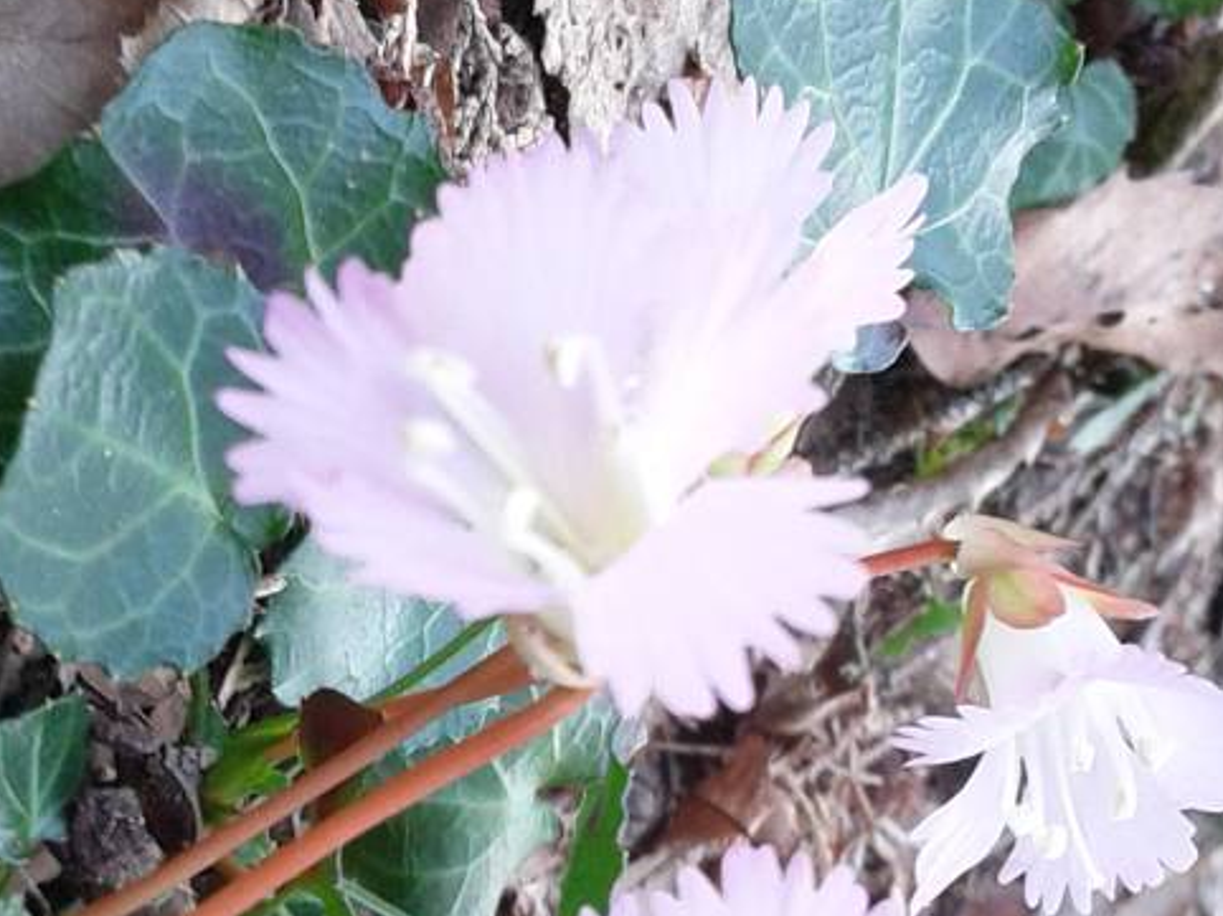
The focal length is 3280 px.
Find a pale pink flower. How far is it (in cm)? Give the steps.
Pixel: (592, 397)
Edges: (318, 536), (909, 244)
Size in the image = √((909 - 318)² + (536 - 244)²) = 659 px
Physical size ≈ 3.8 cm
Distance = focal length · physical size / size in the image = 3280 · 3.8 / 659 = 18.9 cm
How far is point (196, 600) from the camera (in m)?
0.240
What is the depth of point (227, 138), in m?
0.249
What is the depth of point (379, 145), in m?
0.249
